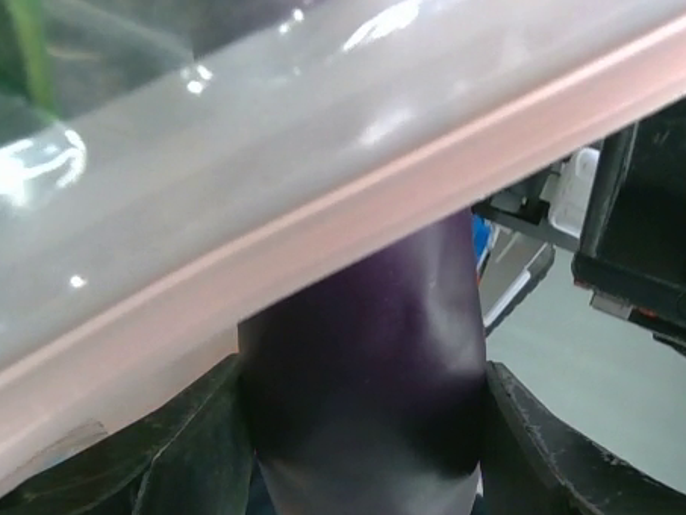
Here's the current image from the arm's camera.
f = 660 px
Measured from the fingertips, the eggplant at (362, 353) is 3.7 cm away.
